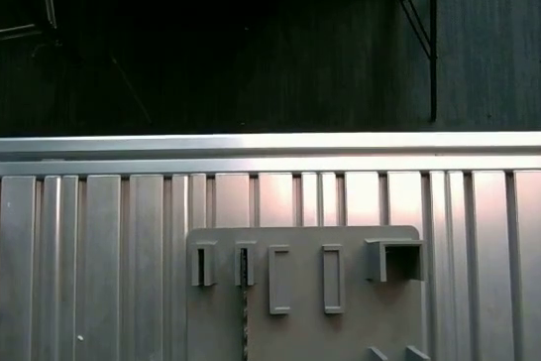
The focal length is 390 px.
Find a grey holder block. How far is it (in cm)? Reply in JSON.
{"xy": [393, 261], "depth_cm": 35.2}
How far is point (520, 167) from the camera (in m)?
0.365
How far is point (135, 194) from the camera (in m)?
0.360
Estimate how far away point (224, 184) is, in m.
0.361
